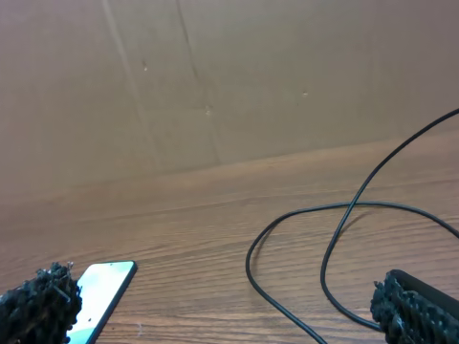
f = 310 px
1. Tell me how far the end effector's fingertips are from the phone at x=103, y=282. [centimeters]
The straight-line distance between the gripper tips and the phone at x=103, y=282 is 35 cm.
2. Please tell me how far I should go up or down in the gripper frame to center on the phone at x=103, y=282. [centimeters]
For the arm to point straight at the phone at x=103, y=282, its up/down shift in the end effector's frame is 22 cm down.
